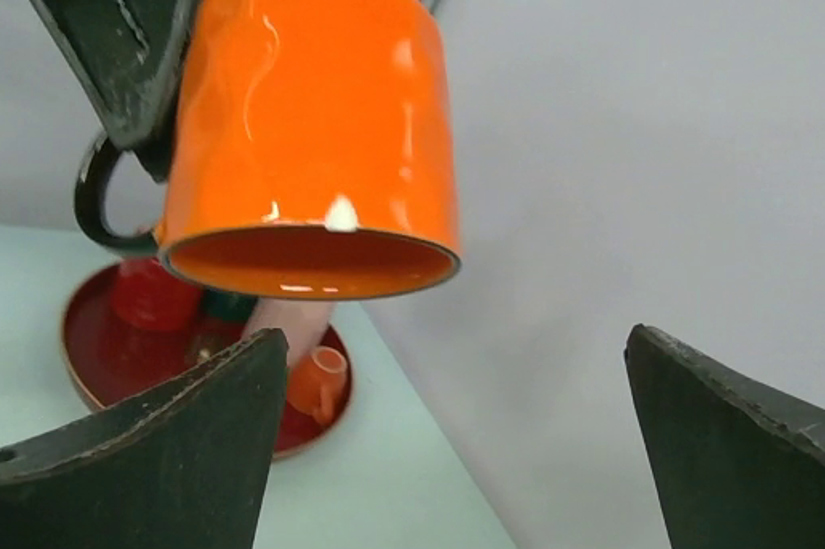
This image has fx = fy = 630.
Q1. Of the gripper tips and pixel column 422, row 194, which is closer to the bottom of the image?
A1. the gripper tips

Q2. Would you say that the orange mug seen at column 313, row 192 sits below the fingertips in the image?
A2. no

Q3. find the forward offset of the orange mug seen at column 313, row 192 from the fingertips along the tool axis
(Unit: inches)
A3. 1.4

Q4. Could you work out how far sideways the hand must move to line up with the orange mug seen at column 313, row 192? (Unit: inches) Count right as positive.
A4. -1.4

